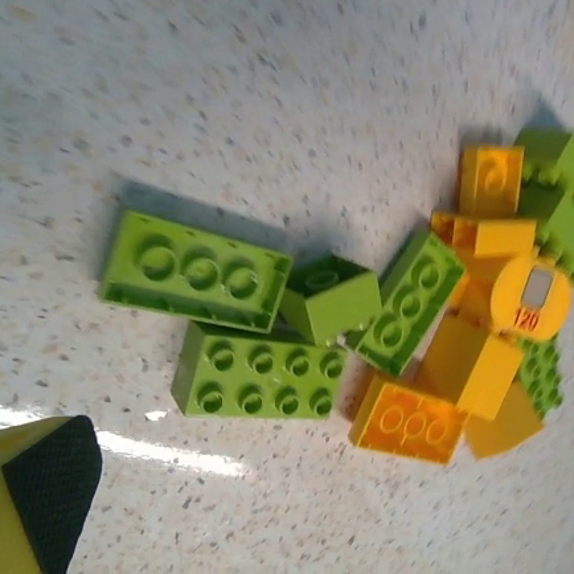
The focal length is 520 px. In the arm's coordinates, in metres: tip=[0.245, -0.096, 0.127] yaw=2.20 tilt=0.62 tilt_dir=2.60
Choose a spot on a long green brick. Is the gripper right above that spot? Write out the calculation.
Long green brick: pixel (173, 269)
Where the gripper would land: (178, 292)
Gap right in the picture ≈ -0.001 m
Gap up in the picture ≈ 0.008 m
Picture right, in the arm's axes = (cos(yaw), sin(yaw)) = (cos(2.20), sin(2.20)) = (-0.589, 0.808)
Picture up, in the arm's axes = (-sin(yaw), cos(yaw)) = (-0.808, -0.589)
Move = gap right * picture right + gap up * picture up = -0.001 * (-0.589, 0.808) + 0.008 * (-0.808, -0.589) = (-0.006, -0.006) m
Target = tip + move = (0.245, -0.096) + (-0.006, -0.006) = (0.239, -0.102) m
Length of the move = sqrt((-0.006)^2 + (-0.006)^2) = 0.008 m
Lined up (within 0.02 m)? 0.008 < 0.02, so yes
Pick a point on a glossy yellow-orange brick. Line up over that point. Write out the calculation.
Glossy yellow-orange brick: pixel (400, 421)
Where the gripper would land: (178, 292)
Gap right in the picture ≈ 0.092 m
Gap up in the picture ≈ -0.076 m
Picture right, in the arm's axes = (cos(yaw), sin(yaw)) = (cos(2.20), sin(2.20)) = (-0.589, 0.808)
Picture up, in the arm's axes = (-sin(yaw), cos(yaw)) = (-0.808, -0.589)
Move = gap right * picture right + gap up * picture up = 0.092 * (-0.589, 0.808) + (-0.076) * (-0.808, -0.589) = (0.007, 0.119) m
Target = tip + move = (0.245, -0.096) + (0.007, 0.119) = (0.252, 0.023) m
Length of the move = sqrt(0.007^2 + 0.119^2) = 0.119 m
Lined up before moving (within 0.02 m)? 0.119 >= 0.02, so no
